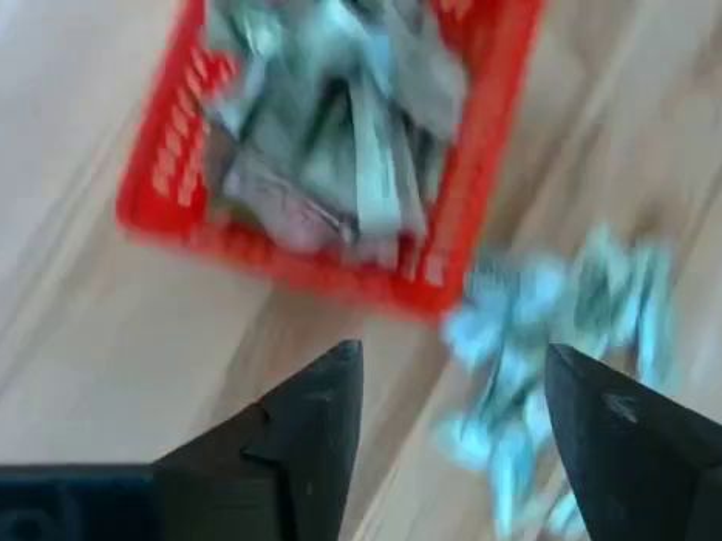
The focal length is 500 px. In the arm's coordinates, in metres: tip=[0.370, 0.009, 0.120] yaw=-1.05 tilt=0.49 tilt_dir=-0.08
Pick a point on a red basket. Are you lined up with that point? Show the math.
Red basket: pixel (490, 25)
Going straight down, the gripper lands at: (361, 339)
Gap right in the image ≈ 0.049 m
Gap up in the image ≈ 0.133 m
Image right, in the arm's axes = (cos(yaw), sin(yaw)) = (cos(-1.05), sin(-1.05)) = (0.498, -0.867)
Image up, in the arm's axes = (-sin(yaw), cos(yaw)) = (0.867, 0.498)
Move = gap right · image right + gap up · image up = 0.049 · (0.498, -0.867) + 0.133 · (0.867, 0.498) = (0.140, 0.024) m
New position = tip + move = (0.370, 0.009) + (0.140, 0.024) = (0.510, 0.033) m
Length of the move = √(0.140² + 0.024²) = 0.142 m
Lined up (within 0.02 m)? 0.142 ≥ 0.02, so no
